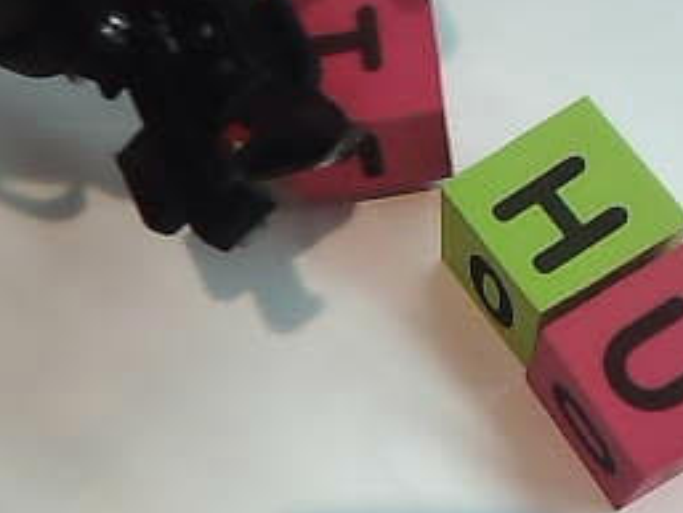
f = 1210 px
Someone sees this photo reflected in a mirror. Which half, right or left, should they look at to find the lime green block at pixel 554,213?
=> left
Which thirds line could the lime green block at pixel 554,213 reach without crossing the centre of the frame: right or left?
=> right
